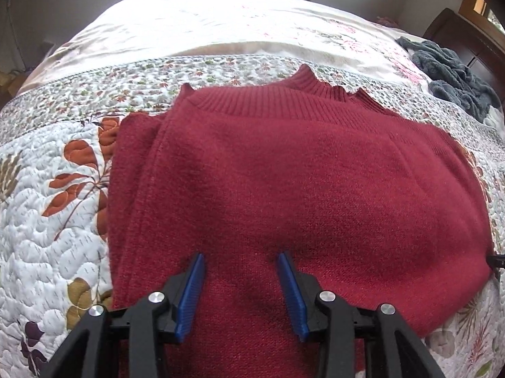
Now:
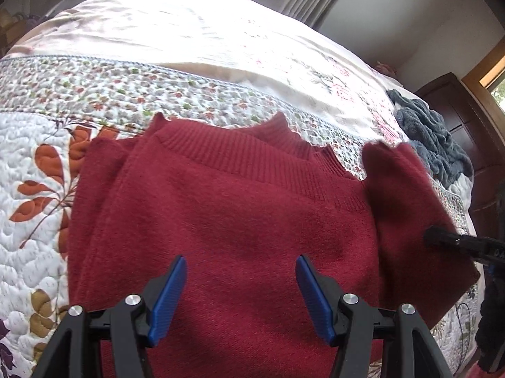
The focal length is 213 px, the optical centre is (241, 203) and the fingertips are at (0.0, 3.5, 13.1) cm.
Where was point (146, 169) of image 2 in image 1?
[185, 126]
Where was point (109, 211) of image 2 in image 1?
[152, 171]
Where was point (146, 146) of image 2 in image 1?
[181, 108]
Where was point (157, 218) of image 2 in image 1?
[207, 169]
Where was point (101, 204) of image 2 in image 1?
[141, 168]
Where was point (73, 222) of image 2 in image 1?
[112, 194]
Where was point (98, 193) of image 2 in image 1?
[136, 161]
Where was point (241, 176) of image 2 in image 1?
[287, 118]
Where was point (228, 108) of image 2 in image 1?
[252, 73]
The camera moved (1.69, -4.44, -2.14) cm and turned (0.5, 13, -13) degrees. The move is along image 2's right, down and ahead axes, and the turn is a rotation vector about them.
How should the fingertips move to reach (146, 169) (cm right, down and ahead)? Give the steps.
Match in image 1: (185, 126)
Lens distortion: small
With the camera's turn undone = (185, 126) rotated by (-0.5, -13, 13) degrees = (151, 105)
Disparity in y = 105 - 169 = -64 px
Pixels from centre = 105 - 203 = -98 px
Depth = (focal length * move down - pixels from centre * move ahead) / disparity = (213 * (-4.44) - (-98) * (-2.14)) / (-64) = (-945.72 - 209.72) / (-64) = -1155.44 / (-64) = 18.1 cm
Right of the camera ≈ -8.8 cm
Down from the camera ≈ -3.2 cm
From the fingertips = (right, down, depth) - fingertips = (-8.8, -3.2, 18.1) - (0.0, 3.5, 13.1) = (-8.8, -6.7, 5.0) cm
Between the fingers? no
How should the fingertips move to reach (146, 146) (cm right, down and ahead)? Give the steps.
Match in image 1: (181, 108)
Lens distortion: too large to triangulate
Depth by eye ≈ 18.2 cm
Right of the camera ≈ -9.0 cm
Down from the camera ≈ -5.4 cm
From the fingertips = (right, down, depth) - fingertips = (-9.0, -5.4, 18.2) - (0.0, 3.5, 13.1) = (-9.0, -8.9, 5.1) cm
Between the fingers? no
